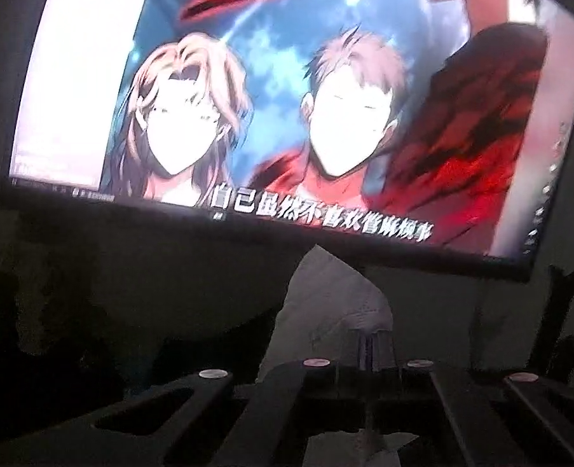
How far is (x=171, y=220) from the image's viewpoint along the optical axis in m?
0.40

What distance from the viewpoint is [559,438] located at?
0.200ft

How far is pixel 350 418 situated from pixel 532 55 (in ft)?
1.68

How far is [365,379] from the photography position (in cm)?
9.8

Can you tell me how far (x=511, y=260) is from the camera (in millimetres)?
538

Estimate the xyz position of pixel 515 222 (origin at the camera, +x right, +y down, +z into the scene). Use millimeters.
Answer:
(273, -13, 522)

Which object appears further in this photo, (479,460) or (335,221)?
(335,221)

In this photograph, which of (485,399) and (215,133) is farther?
(215,133)

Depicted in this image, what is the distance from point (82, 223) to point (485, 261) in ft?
1.77

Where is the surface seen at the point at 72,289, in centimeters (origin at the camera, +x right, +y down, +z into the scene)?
(-31.9, 8.2, 64.5)

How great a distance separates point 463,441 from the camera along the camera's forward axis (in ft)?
0.21

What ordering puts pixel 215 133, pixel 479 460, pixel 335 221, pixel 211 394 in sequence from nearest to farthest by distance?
pixel 479 460 < pixel 211 394 < pixel 215 133 < pixel 335 221

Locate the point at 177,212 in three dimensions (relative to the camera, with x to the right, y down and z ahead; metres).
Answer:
(-0.095, -0.017, 0.397)

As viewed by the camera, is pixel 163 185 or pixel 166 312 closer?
pixel 163 185

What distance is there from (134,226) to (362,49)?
256 mm

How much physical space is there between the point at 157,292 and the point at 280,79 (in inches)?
15.98

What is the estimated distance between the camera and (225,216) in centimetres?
41.2

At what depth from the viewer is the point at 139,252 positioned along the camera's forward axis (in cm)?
66.3

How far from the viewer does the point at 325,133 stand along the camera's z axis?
42.3 centimetres

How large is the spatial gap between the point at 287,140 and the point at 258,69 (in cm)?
6.9

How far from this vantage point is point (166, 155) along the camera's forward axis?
382mm

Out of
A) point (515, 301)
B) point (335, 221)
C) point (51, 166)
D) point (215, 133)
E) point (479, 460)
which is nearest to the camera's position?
point (479, 460)

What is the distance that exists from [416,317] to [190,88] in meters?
0.61
